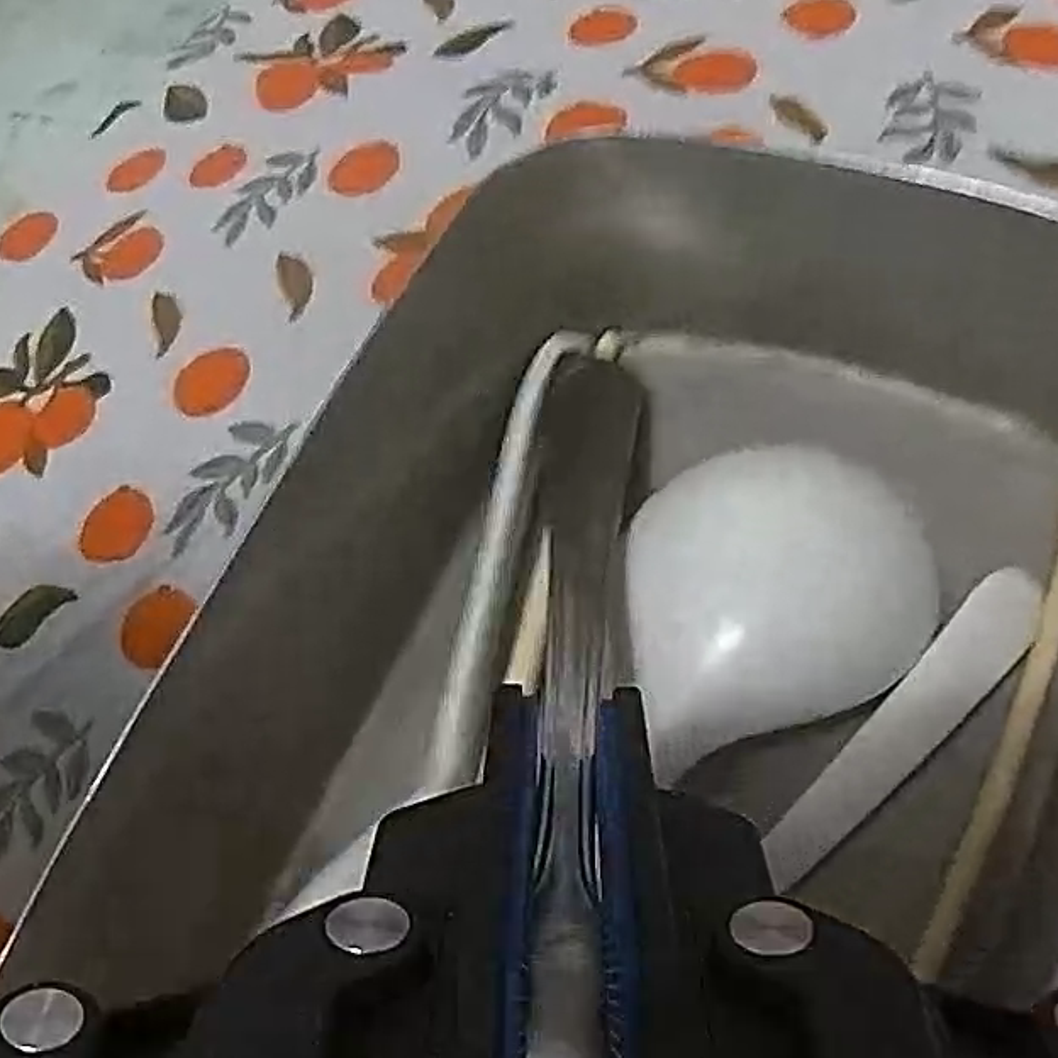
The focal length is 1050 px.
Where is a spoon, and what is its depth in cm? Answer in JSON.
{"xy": [782, 580], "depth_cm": 15.9}
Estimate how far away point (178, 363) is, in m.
0.251
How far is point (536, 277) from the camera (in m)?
0.193
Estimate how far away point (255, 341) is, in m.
0.249
